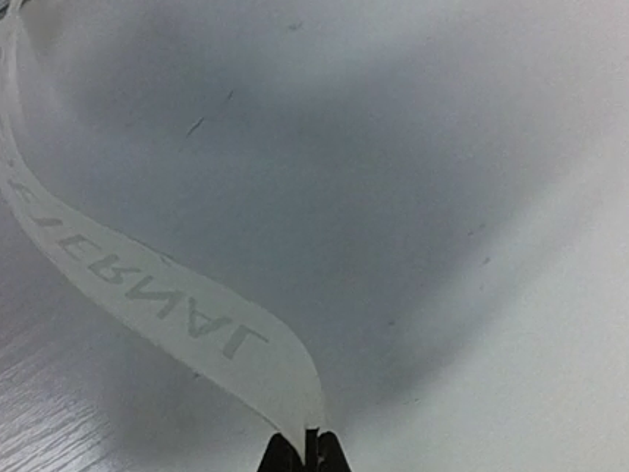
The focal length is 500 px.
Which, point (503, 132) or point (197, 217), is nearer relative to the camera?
point (197, 217)

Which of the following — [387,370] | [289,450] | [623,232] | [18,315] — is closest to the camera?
[289,450]

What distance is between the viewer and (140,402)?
4.86 inches

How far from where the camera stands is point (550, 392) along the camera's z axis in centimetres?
16.4

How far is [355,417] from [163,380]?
0.185 ft

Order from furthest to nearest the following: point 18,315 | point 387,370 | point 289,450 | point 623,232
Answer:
point 623,232 > point 387,370 > point 18,315 > point 289,450

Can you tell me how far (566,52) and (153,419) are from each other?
0.607 feet

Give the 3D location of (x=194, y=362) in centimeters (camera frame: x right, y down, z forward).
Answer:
(-3.1, 3.4, 12.6)

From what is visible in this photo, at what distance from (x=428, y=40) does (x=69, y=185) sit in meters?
0.113

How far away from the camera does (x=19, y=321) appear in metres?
0.114

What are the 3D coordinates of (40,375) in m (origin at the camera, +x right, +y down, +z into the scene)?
(-0.072, 0.038, 0.115)

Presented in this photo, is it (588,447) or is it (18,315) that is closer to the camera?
(18,315)

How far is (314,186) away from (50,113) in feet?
0.242

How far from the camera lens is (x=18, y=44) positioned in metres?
0.110

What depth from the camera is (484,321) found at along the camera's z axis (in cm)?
15.3

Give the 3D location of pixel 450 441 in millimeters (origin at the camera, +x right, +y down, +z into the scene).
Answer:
(45, 68, 152)

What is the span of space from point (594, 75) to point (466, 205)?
0.082 meters

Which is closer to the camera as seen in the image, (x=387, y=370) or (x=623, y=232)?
(x=387, y=370)

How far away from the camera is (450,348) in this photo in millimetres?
150

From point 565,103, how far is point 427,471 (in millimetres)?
136

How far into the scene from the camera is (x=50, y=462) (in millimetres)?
116

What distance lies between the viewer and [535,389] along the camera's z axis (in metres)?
0.161

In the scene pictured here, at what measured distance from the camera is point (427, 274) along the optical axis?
146 millimetres
